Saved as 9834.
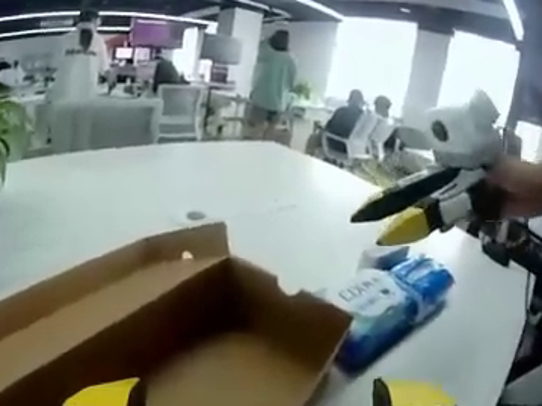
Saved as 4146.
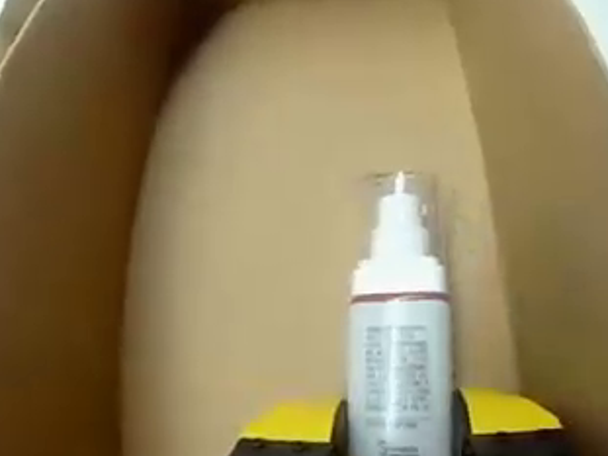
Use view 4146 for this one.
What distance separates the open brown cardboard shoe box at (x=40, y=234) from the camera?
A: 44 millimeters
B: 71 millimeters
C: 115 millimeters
C
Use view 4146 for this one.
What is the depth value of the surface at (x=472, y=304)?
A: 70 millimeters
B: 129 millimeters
B
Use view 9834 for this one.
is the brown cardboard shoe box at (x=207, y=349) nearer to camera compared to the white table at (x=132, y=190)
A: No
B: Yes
B
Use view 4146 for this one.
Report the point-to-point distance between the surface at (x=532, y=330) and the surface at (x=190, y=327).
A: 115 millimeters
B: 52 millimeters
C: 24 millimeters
A
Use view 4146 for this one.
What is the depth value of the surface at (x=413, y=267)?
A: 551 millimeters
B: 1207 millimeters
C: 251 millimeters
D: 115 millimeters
D
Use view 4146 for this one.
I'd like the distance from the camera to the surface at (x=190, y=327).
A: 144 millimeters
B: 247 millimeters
A
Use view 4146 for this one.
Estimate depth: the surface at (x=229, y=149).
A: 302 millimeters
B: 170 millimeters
B
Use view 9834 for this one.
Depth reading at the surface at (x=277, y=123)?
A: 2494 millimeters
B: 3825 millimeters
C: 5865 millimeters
B
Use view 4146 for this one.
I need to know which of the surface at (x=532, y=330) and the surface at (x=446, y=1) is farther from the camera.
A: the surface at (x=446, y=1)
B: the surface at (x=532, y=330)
A
